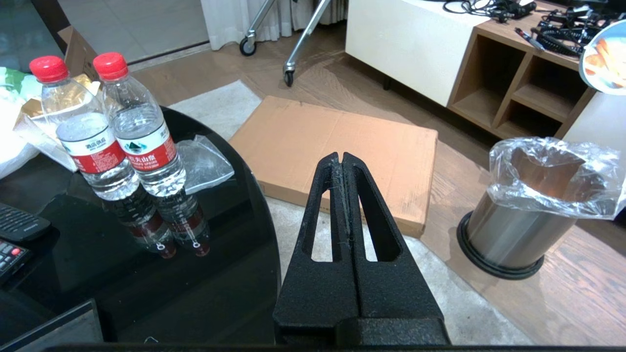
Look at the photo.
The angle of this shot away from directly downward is 46°.
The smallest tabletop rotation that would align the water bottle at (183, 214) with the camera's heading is 37°.
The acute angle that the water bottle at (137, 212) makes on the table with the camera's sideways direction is 42°.
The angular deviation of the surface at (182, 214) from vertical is 86°.
